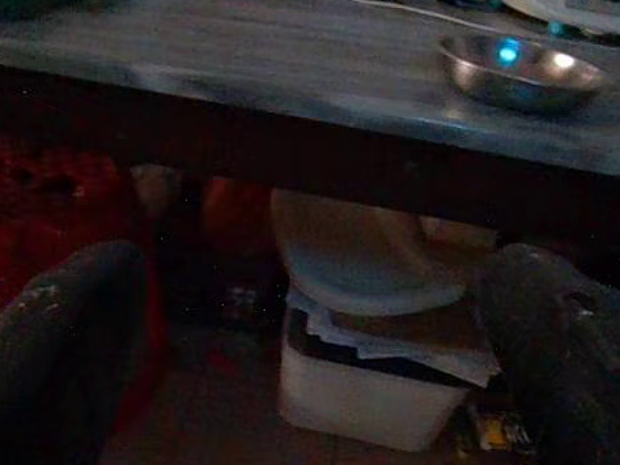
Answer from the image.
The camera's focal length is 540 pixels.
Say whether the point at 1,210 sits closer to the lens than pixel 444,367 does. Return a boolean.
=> true
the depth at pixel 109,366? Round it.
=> 3 inches
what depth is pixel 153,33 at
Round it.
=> 17 inches
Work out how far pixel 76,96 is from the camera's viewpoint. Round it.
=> 15 inches
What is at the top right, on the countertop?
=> It is a shiny metal bowl.
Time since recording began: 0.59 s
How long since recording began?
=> It has been 0.59 s since recording began.
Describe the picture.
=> A dim view shows a metal bowl on a grey countertop, with a pale bin, papers and a rounded light-coloured object underneath, and two dark gripper fingers at the sides.
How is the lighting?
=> Very dim, with a grainy image.
